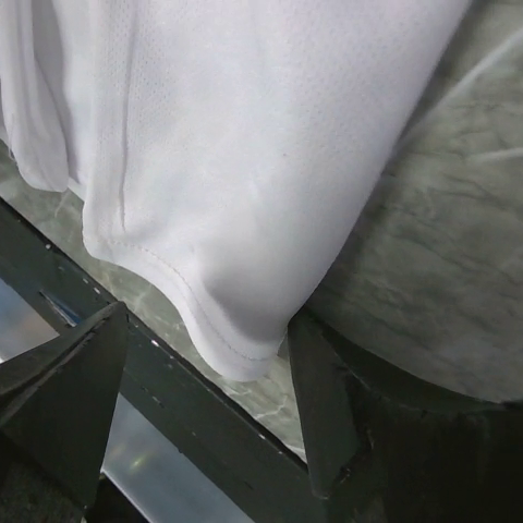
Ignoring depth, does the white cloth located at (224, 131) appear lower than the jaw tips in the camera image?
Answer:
No
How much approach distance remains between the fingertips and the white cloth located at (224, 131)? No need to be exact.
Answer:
Around 1 inch
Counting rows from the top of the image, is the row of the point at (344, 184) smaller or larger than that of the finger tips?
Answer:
Smaller
